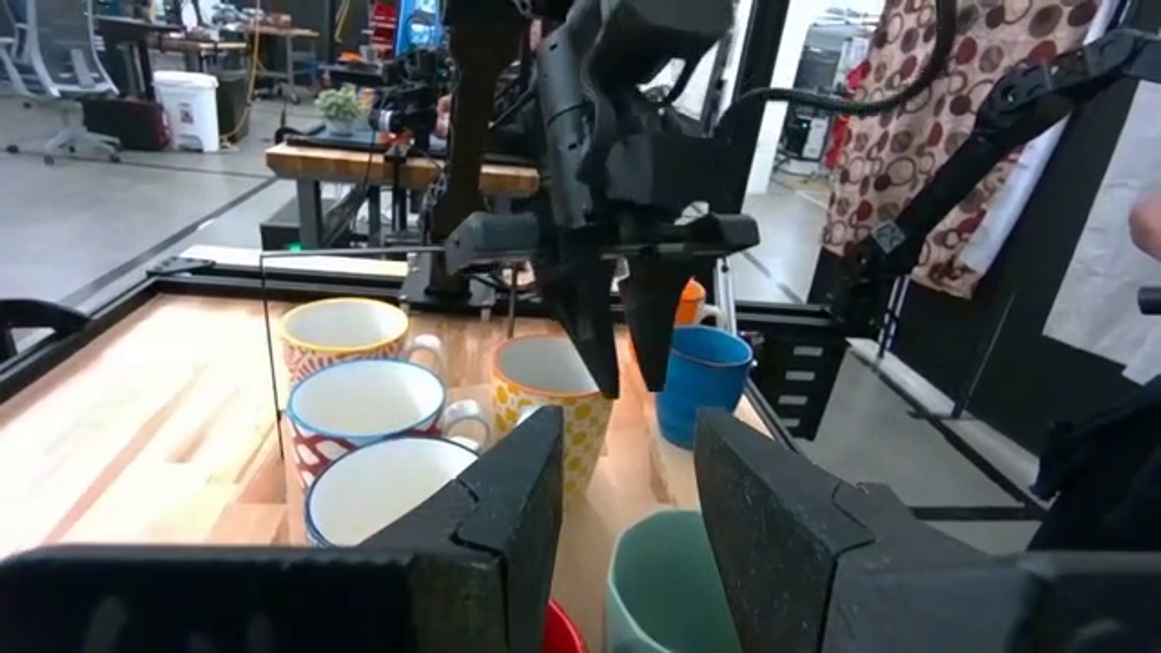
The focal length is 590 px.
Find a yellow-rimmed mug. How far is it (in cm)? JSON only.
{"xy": [336, 329], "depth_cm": 41.0}
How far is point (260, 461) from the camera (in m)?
0.49
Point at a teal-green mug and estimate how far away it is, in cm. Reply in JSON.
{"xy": [666, 610], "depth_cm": 30.7}
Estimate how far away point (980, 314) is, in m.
2.46
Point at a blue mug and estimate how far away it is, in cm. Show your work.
Location: (695, 372)
Opposite edges: (684, 447), (718, 329)
Size in pixels = sqrt((718 - 684)**2 + (447 - 329)**2) = 123 px
True size ~ 12.4 cm
Depth = focal length * true size / size in pixels = 590 * 12.4 / 123 = 59.5 cm
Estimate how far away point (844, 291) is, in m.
0.90
